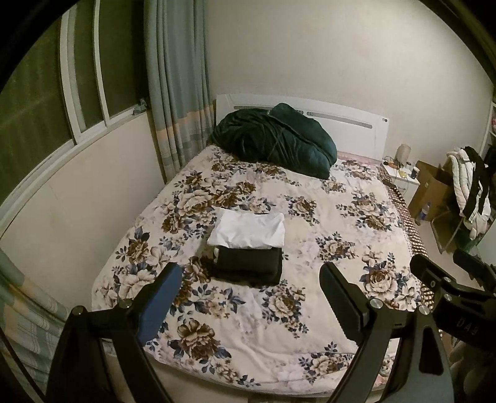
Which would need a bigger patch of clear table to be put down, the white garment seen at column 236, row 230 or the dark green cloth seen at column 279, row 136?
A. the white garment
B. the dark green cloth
B.
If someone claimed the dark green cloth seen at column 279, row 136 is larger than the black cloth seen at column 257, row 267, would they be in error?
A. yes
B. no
B.
